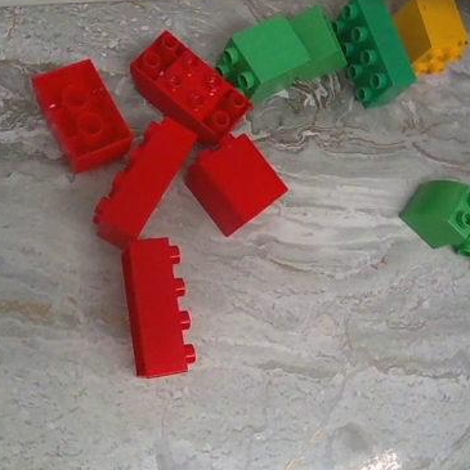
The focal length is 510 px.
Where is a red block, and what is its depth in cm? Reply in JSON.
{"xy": [88, 125], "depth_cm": 25.2}
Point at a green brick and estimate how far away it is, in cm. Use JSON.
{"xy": [380, 70], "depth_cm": 30.6}
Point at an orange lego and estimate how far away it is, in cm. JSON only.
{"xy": [428, 22], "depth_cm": 32.1}
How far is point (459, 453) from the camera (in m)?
0.296
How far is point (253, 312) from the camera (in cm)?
27.8
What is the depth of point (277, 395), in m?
0.271
